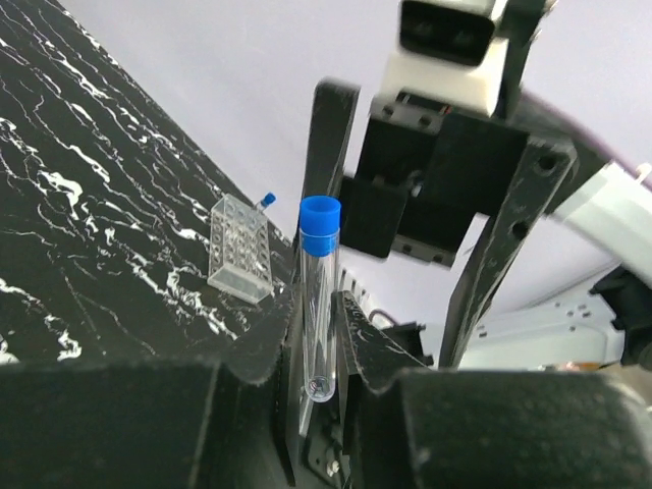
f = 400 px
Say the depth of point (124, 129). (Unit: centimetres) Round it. 51 centimetres or so.
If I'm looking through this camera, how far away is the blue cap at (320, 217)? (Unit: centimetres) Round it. Approximately 12 centimetres.
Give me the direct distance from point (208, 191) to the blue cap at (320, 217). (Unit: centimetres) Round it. Best guess: 50 centimetres.
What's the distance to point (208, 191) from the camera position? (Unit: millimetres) Estimated at 579 millimetres.
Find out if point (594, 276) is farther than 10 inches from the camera yep
